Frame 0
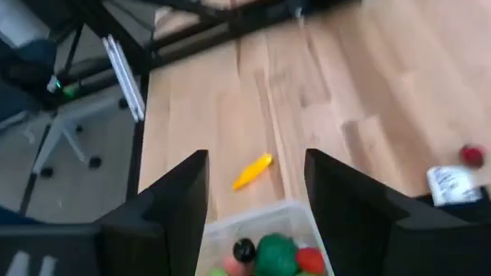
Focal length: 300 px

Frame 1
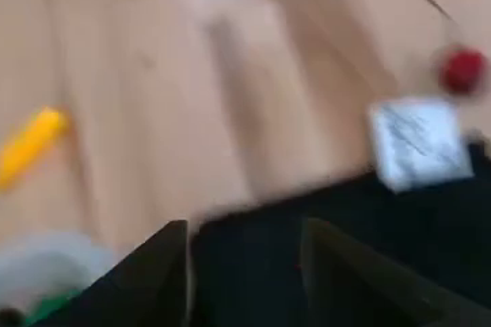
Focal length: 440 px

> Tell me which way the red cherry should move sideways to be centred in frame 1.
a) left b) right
a
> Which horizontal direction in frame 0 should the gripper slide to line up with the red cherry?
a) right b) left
a
